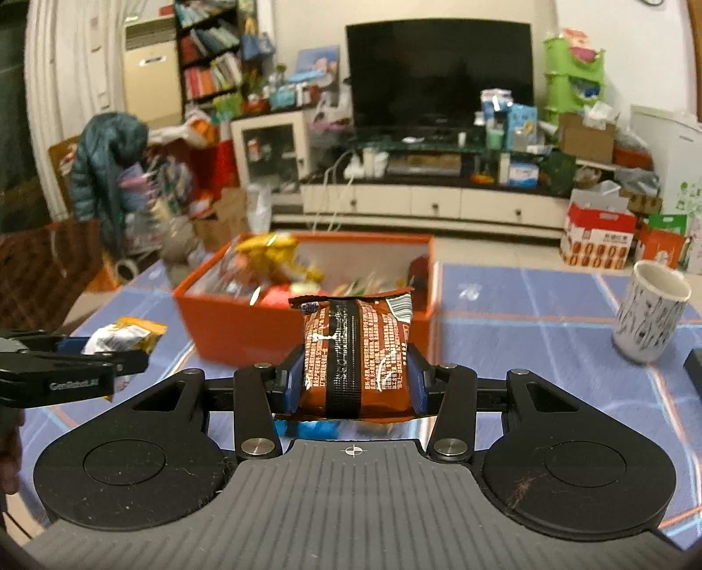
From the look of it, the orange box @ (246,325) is 31.8 cm from the camera.
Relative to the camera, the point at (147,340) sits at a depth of 20.9 cm.
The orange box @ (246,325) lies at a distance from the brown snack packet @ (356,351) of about 22.7 cm.
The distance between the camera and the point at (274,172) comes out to 183.3 cm.
